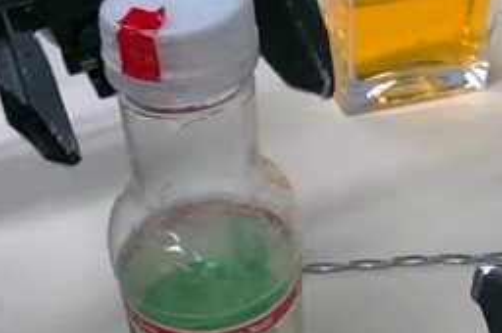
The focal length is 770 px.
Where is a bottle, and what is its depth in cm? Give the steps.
Pixel: (204, 239)
Endpoints: (111, 249), (293, 221)
Span in pixels = sqrt((293 - 111)**2 + (249 - 221)**2) = 184 px
Physical span ~ 5.6 cm
Depth = focal length * physical span / span in pixels = 770 * 5.6 / 184 = 23.4 cm
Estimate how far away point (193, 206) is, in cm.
22.1
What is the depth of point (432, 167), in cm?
42.7
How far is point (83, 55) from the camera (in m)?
0.29
